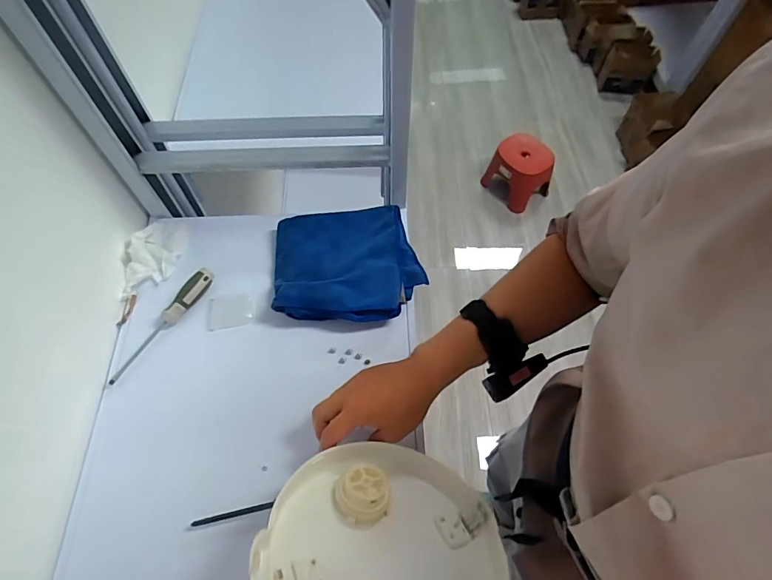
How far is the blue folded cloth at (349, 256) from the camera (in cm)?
62.6
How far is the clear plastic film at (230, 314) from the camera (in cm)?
61.7
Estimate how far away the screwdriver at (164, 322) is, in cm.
59.0
